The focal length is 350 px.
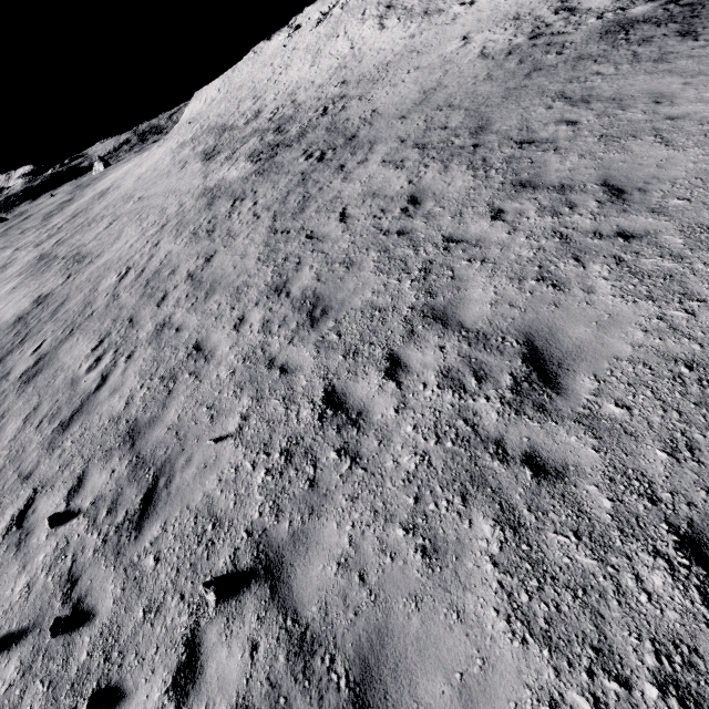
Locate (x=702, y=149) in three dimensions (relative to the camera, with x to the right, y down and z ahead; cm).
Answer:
(607, -358, 617)

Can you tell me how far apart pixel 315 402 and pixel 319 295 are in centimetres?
282

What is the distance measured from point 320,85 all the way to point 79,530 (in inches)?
1184

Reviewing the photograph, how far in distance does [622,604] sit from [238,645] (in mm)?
3466

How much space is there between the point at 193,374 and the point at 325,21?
158 feet

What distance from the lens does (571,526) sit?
322cm

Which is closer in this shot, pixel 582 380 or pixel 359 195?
pixel 582 380

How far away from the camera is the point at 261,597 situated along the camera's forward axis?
3.76 metres

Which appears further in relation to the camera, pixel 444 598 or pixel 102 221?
pixel 102 221

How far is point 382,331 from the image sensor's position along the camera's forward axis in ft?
19.4

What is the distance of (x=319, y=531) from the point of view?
4020 mm

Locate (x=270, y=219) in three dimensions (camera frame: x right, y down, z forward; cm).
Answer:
(-273, -439, 1157)

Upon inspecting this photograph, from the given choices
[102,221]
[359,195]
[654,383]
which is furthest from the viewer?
[102,221]

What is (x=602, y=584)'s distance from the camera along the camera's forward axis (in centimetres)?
289

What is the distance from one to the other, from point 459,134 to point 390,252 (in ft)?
19.4

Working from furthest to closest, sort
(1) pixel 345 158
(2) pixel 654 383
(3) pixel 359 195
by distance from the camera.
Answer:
(1) pixel 345 158 > (3) pixel 359 195 > (2) pixel 654 383

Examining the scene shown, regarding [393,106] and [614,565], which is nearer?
[614,565]

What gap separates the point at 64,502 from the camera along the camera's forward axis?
19.5ft

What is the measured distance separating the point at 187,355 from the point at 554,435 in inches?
277

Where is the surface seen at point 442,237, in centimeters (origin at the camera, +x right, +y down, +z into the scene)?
(179, -237, 720)

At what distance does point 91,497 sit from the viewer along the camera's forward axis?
578 cm

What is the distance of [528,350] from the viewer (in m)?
4.65

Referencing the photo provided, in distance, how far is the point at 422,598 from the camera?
325cm
